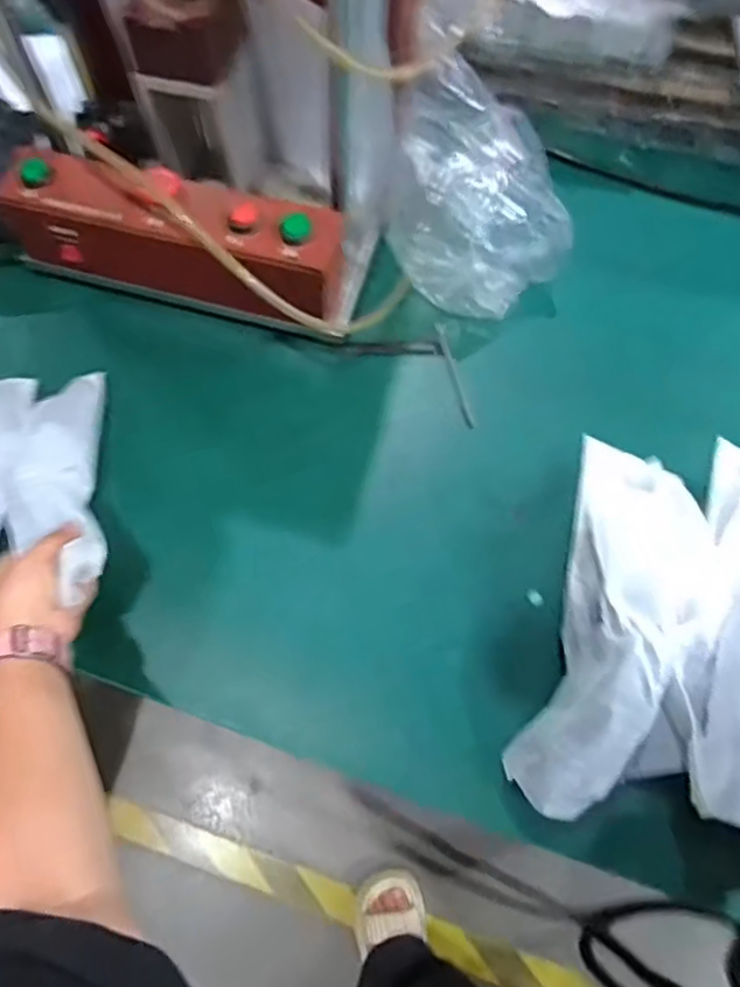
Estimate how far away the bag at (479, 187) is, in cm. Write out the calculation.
Endpoints: (458, 54), (458, 316)
Actual span ≈ 25.8 cm
Apparent span = 316 - 54 = 262 px
Focal length ≈ 670 px
Depth = focal length · actual span / apparent span = 670 · 25.8 / 262 = 66.0 cm
